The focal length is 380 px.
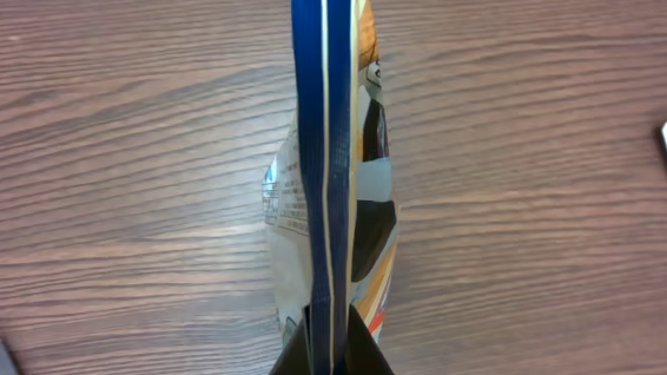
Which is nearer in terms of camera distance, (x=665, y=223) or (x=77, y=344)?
(x=77, y=344)

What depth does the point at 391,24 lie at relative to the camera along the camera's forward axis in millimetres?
303

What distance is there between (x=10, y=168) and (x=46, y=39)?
0.332 ft

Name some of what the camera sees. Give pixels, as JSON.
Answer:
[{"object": "pouch", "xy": [329, 210]}]

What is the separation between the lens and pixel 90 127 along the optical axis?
0.947ft

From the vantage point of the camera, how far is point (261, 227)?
0.981 feet

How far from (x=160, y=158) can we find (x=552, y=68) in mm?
323

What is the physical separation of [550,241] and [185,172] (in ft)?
0.986

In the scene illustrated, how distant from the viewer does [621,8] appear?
316mm

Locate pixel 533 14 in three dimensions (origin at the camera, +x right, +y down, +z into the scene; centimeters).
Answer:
(16.4, -14.2, 31.1)

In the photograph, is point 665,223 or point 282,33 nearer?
point 282,33

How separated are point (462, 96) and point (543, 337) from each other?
21.1 centimetres

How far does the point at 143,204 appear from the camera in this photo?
29.3 centimetres

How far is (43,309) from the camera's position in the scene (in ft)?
0.950

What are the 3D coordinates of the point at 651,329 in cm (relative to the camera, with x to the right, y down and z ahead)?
(27.0, 12.1, 32.4)

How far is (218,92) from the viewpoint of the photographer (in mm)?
295

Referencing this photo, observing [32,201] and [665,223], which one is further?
[665,223]

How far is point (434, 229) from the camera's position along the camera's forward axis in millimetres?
309
